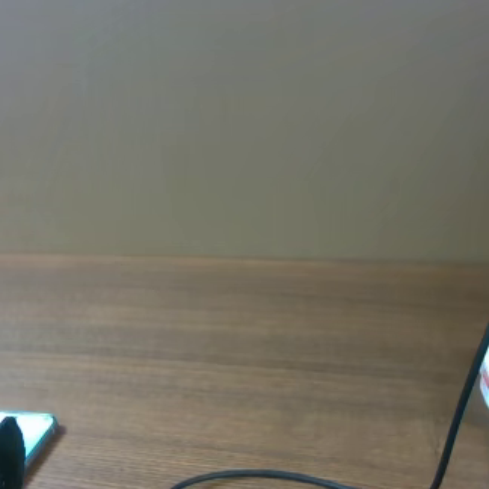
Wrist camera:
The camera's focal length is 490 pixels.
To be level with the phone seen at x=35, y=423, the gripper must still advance 21.3 centimeters.
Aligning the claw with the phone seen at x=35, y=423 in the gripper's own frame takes 17.1 centimeters to the left and 18.6 centimeters down.
